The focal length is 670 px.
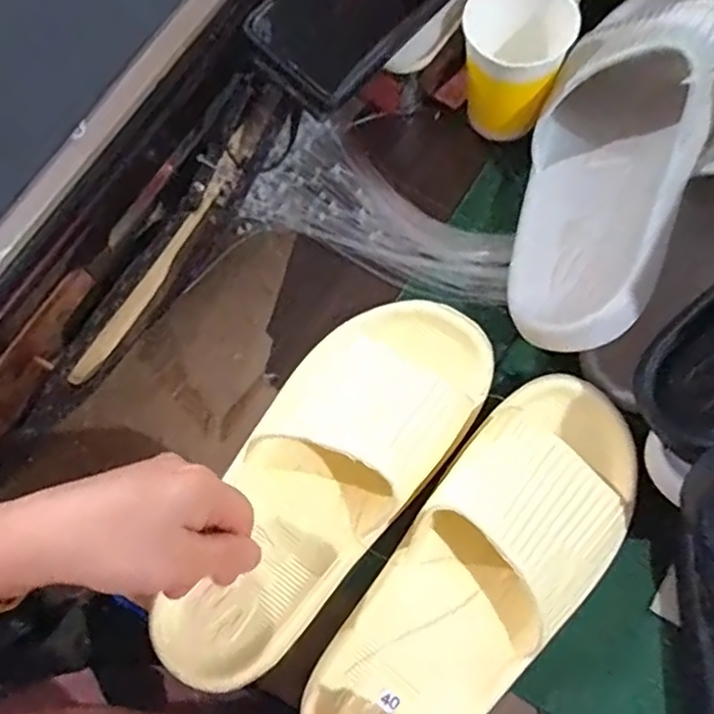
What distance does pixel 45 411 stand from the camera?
1.352ft

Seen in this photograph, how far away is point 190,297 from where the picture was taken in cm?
45.7

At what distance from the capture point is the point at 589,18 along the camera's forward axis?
499mm

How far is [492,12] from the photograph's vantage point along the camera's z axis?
447 millimetres

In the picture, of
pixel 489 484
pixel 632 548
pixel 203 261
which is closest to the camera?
pixel 489 484

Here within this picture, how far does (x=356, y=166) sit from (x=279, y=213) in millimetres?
65

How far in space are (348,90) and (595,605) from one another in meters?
0.352

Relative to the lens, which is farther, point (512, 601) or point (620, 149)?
point (620, 149)

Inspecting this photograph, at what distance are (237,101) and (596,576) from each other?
0.383m

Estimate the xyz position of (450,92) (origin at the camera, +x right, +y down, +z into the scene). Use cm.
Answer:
(6.9, -19.5, 50.3)

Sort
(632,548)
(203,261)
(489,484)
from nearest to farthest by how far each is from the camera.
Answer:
(489,484)
(632,548)
(203,261)

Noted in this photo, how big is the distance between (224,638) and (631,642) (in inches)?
9.48

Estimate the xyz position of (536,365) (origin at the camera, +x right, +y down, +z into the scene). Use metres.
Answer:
(0.119, 0.006, 0.441)

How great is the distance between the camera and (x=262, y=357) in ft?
1.461

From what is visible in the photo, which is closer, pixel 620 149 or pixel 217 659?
pixel 217 659

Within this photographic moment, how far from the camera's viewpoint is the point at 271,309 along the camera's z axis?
0.458 meters

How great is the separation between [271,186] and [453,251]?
0.439 ft

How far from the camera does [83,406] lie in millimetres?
428

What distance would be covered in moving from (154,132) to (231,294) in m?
0.110

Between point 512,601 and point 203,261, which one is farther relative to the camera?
point 203,261

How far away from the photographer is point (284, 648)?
36.7 cm

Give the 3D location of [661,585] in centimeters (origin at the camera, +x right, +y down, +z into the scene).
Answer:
(18.5, 13.9, 39.6)

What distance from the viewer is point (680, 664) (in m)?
0.377
